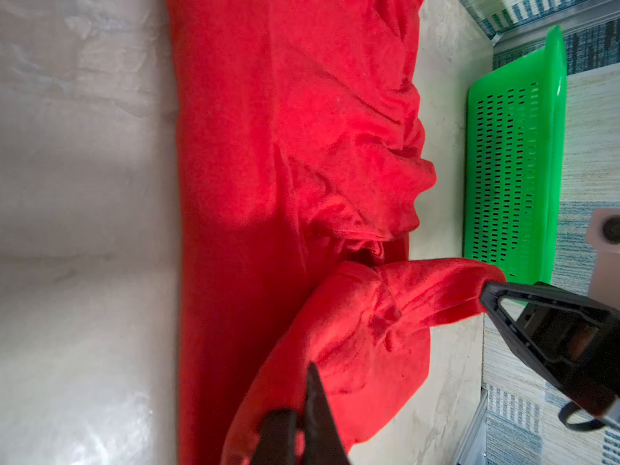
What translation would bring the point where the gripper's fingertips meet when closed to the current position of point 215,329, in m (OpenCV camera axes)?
(-0.041, -0.005, 0.030)

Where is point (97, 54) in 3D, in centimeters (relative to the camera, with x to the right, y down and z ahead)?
(-8.4, -6.6, 9.7)

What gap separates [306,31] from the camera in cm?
14.7

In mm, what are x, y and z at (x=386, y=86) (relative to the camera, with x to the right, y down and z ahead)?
(59, -106, 202)

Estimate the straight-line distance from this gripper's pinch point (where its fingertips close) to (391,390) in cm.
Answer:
17.7

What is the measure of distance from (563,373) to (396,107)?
22.9 cm

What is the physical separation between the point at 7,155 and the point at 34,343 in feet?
0.21

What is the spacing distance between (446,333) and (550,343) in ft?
0.70

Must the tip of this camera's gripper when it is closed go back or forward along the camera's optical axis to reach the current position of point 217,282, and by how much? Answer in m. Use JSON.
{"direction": "forward", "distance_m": 0.028}

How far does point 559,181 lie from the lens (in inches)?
19.40

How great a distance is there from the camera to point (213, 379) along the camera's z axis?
5.00 inches

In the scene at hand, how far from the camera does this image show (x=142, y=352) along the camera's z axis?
11.7 cm

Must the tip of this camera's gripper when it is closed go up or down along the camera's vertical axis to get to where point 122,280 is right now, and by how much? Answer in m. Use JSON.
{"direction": "up", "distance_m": 0.029}

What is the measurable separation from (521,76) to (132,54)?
43.1 centimetres

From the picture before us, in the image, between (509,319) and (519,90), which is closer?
(509,319)

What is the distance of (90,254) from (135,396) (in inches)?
2.54

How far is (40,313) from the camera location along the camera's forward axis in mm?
92

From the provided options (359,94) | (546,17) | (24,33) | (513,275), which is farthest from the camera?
(546,17)

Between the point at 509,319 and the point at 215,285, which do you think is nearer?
the point at 215,285

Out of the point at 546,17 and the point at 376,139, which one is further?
the point at 546,17

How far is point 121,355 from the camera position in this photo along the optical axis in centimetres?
11.1

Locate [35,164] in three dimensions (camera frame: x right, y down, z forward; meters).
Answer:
(-0.098, -0.023, 0.088)

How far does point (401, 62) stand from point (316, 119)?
0.11 m

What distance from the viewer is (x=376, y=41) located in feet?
0.63

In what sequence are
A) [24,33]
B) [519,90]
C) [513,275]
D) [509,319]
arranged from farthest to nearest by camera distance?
[513,275], [519,90], [509,319], [24,33]

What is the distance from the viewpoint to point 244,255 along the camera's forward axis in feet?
0.42

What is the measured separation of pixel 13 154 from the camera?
0.275 feet
